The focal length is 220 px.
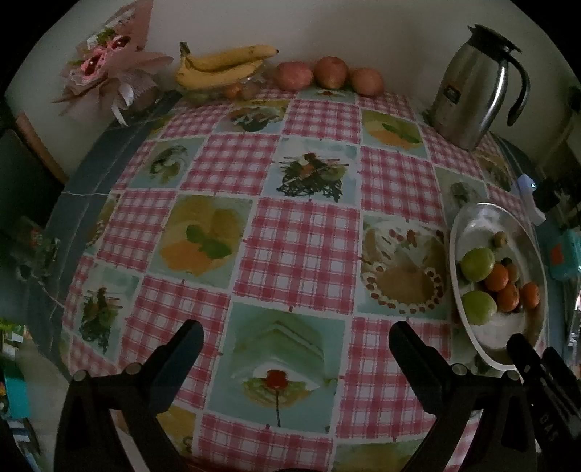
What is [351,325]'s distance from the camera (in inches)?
8.11

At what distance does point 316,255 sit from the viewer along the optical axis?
23.6cm

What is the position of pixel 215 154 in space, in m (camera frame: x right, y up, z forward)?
(-0.120, 0.154, 0.302)

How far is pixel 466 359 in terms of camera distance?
17.9 cm

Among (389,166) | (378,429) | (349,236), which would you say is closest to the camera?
(378,429)

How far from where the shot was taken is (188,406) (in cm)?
17.1

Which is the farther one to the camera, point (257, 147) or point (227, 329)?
point (257, 147)

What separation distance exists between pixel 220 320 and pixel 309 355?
0.09 m

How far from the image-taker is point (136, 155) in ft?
1.05

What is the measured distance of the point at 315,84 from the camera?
0.39 meters

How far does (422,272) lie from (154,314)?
1.014 feet

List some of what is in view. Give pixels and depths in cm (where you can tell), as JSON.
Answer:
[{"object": "wrapped bouquet", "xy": [109, 72]}, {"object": "checked tablecloth", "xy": [301, 239], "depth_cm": 24.3}]

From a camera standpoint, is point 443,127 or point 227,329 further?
point 443,127

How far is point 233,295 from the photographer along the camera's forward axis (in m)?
0.22

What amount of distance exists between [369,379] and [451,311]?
12.5 centimetres

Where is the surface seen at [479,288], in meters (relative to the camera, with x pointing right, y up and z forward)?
(0.237, -0.042, 0.210)

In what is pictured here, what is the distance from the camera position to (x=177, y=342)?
3.12 inches

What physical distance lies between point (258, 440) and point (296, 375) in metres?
0.08
